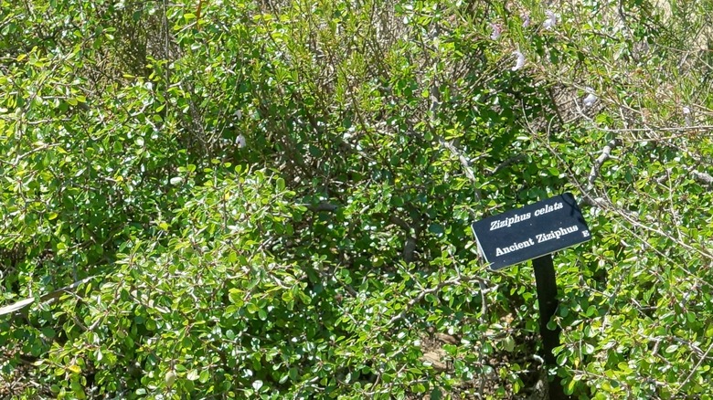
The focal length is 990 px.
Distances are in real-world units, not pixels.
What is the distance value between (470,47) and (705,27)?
122 cm

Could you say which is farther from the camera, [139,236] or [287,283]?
[139,236]

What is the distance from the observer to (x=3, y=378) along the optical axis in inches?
148

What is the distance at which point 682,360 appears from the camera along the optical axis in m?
2.97

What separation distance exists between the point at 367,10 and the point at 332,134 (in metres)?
0.51

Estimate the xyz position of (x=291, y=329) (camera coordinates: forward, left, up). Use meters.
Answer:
(3.47, 0.23, -0.46)

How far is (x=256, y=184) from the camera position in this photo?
3.28 metres

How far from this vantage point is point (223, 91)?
3811 mm

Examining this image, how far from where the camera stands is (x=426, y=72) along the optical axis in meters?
3.84

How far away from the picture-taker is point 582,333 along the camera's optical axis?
314 centimetres

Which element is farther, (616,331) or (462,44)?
(462,44)

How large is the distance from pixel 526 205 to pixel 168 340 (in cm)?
134

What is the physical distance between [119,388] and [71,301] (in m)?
0.40

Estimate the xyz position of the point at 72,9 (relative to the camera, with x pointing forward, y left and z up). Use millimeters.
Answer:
(4008, 1155, 775)

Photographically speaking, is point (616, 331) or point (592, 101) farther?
point (592, 101)

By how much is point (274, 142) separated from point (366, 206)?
0.55 metres

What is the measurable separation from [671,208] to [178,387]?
1.66 metres

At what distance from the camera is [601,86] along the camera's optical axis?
338cm

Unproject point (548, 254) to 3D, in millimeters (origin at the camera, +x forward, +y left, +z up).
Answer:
(3160, -617, -174)

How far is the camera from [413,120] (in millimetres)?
4066

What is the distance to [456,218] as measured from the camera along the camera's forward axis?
3.50m
